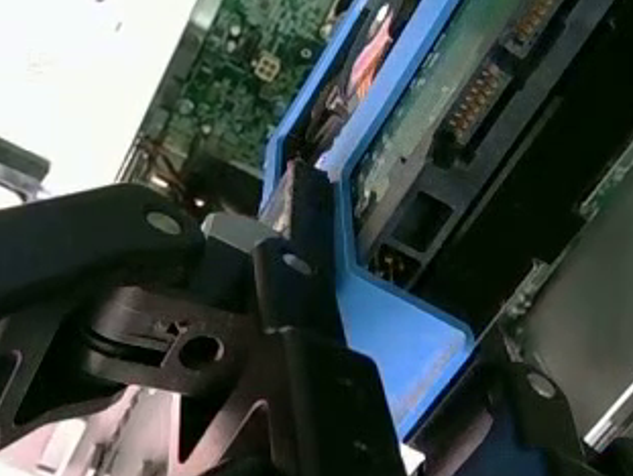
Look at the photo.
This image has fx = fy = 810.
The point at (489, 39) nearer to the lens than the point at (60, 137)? Yes.
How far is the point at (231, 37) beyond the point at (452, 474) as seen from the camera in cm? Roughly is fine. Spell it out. Twenty-nine centimetres.
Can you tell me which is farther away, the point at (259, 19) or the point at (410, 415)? The point at (259, 19).
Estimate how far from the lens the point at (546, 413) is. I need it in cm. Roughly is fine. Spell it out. Twelve centimetres.
